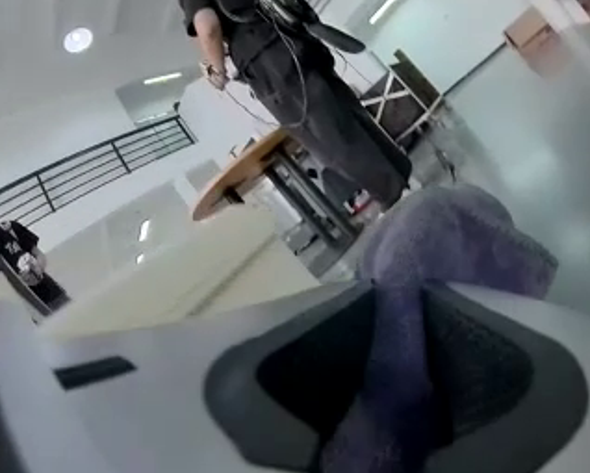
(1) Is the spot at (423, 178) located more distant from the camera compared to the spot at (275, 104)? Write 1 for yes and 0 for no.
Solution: 1
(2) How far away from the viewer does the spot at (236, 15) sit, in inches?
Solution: Approx. 39.1 inches.
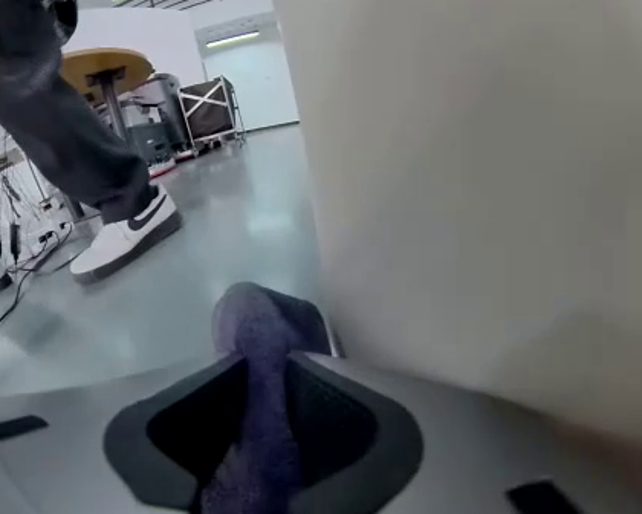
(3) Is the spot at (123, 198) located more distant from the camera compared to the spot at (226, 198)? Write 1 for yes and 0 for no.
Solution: 0
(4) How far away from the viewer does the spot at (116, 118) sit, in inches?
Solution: Approx. 30.5 inches.
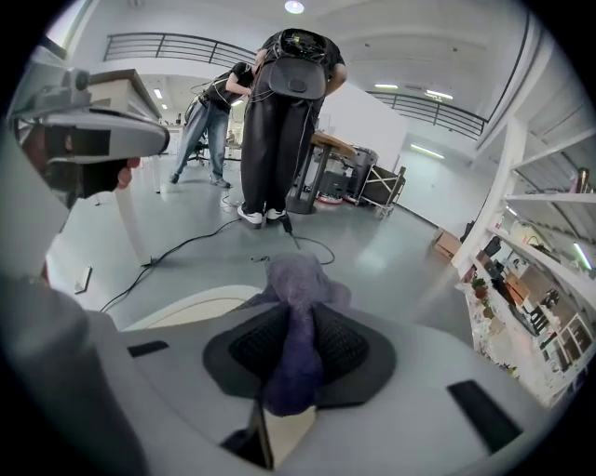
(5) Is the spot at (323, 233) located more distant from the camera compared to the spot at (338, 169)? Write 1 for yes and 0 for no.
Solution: 0
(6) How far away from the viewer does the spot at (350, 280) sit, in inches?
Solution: Approx. 29.7 inches.
